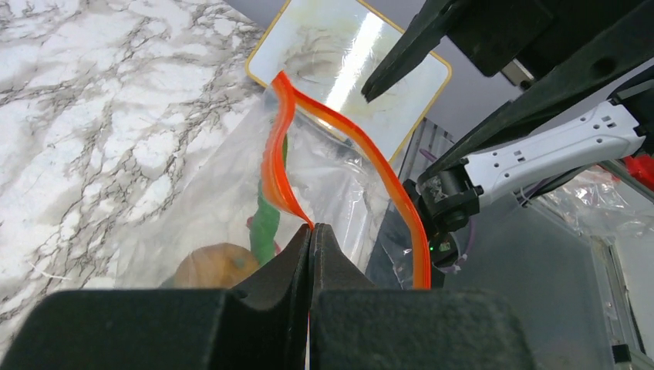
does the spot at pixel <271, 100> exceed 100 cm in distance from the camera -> No
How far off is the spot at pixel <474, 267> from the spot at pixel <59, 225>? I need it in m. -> Around 0.593 m
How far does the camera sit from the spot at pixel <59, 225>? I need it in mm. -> Around 349 mm
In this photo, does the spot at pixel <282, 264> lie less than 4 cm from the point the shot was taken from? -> No
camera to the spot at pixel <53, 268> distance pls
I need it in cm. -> Around 32.7 cm
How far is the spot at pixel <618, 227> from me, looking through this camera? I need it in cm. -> Around 80.8 cm
